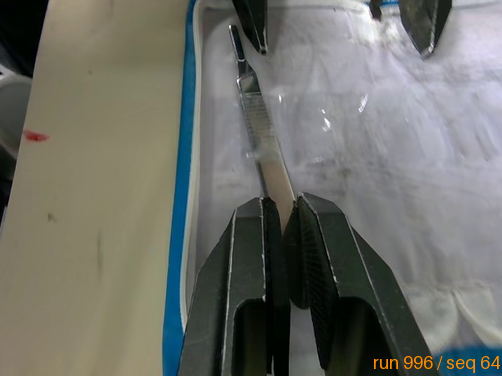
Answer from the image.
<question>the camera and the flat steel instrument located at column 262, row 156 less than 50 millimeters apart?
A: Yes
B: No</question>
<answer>B</answer>
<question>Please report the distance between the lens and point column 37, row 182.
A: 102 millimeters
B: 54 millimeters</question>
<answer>A</answer>
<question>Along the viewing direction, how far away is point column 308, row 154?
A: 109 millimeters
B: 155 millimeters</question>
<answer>A</answer>
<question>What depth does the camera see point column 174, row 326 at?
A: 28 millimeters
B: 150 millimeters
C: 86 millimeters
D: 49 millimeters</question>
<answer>C</answer>
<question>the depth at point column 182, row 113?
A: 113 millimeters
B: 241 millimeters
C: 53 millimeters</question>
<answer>A</answer>
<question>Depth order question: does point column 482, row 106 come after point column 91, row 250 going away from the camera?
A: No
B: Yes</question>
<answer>B</answer>
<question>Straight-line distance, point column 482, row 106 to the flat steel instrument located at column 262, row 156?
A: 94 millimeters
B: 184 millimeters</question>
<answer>A</answer>
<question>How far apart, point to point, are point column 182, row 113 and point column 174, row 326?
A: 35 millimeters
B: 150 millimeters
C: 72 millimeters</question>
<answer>C</answer>
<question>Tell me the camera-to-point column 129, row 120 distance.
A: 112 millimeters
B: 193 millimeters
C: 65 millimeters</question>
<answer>A</answer>
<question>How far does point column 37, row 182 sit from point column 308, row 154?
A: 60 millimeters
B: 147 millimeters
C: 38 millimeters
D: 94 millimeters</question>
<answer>D</answer>
